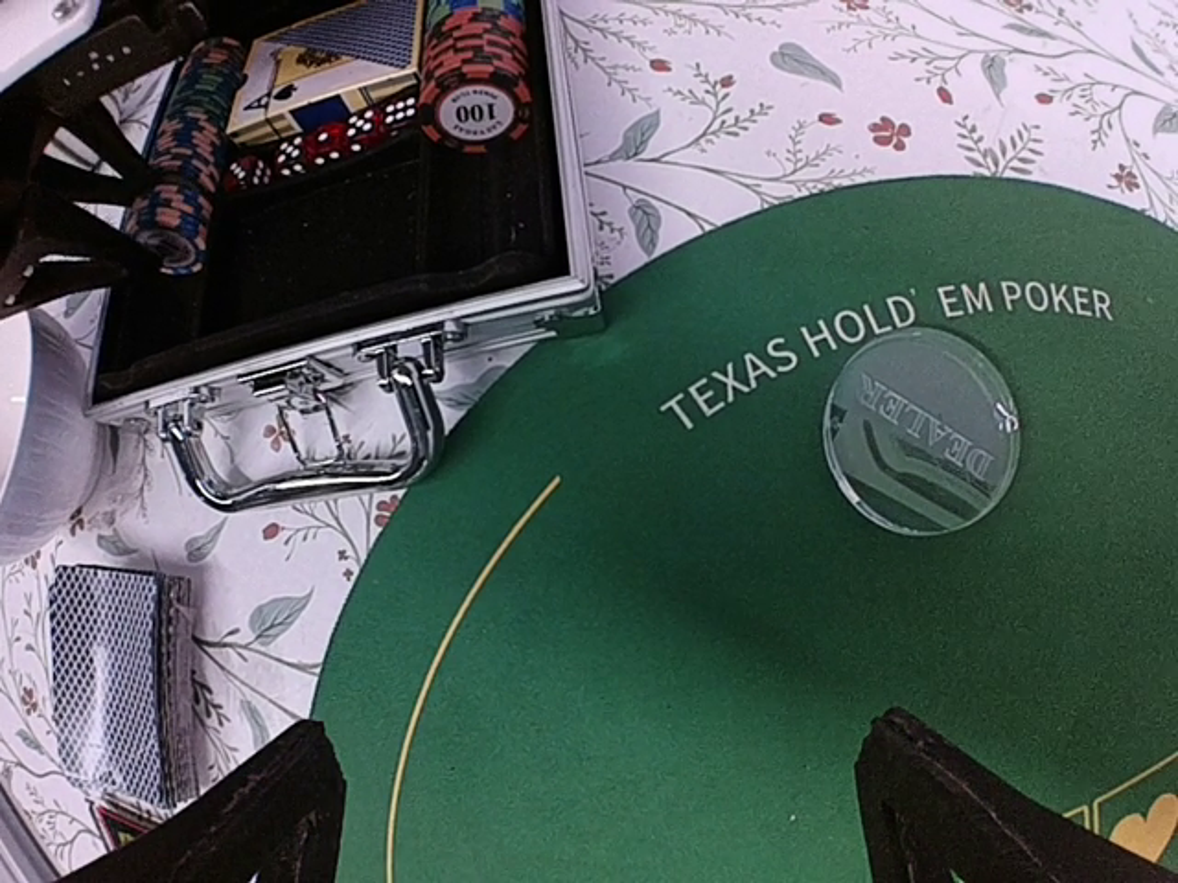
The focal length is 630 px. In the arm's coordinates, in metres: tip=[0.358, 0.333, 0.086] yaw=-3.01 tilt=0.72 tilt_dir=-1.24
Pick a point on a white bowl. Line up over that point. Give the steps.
White bowl: pixel (50, 449)
Where the gripper would land: (646, 693)
Gap right in the image: about -0.207 m
Gap up in the image: about 0.071 m
Image right, in the arm's axes = (cos(yaw), sin(yaw)) = (cos(-3.01), sin(-3.01)) = (-0.991, -0.131)
Image up, in the arm's axes = (-sin(yaw), cos(yaw)) = (0.131, -0.991)
Move = gap right * image right + gap up * image up = -0.207 * (-0.991, -0.131) + 0.071 * (0.131, -0.991) = (0.214, -0.043) m
New position = tip + move = (0.358, 0.333) + (0.214, -0.043) = (0.572, 0.290) m
Distance to move = sqrt(0.214^2 + (-0.043)^2) = 0.218 m
Lined up already (within 0.02 m)? 0.218 >= 0.02, so no
